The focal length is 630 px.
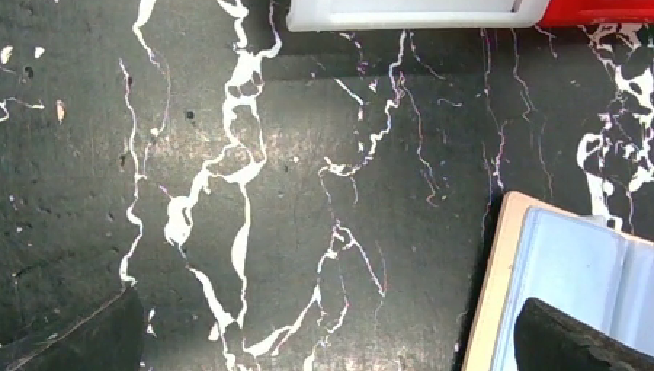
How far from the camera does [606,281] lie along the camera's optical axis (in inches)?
12.47

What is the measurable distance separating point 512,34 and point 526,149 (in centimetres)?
5.9

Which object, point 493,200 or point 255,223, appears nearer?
point 255,223

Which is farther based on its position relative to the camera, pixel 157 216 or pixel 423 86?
pixel 423 86

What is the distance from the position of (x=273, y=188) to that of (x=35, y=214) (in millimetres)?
97

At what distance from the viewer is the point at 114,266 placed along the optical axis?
254mm

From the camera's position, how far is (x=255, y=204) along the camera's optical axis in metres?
0.274

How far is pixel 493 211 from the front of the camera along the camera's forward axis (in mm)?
313

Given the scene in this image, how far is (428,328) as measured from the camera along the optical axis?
0.970 ft

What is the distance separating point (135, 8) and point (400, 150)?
131 mm

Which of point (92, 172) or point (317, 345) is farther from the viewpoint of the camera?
point (317, 345)

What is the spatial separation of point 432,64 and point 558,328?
209 mm

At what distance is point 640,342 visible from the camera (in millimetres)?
321

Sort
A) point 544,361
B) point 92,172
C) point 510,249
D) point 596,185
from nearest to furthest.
1. point 544,361
2. point 92,172
3. point 510,249
4. point 596,185

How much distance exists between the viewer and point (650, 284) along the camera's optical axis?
12.80 inches

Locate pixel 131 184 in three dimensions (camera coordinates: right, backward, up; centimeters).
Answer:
(-8.0, -25.9, 0.0)

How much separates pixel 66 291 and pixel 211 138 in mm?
85

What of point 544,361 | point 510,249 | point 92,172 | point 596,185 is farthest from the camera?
point 596,185

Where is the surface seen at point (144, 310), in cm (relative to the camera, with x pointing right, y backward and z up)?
(-7.5, -25.5, -5.1)

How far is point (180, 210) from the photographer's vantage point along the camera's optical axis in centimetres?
26.4

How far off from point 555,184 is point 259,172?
6.18 inches

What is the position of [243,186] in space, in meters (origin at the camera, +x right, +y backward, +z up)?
(-0.036, -0.274, -0.001)

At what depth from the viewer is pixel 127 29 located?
265mm
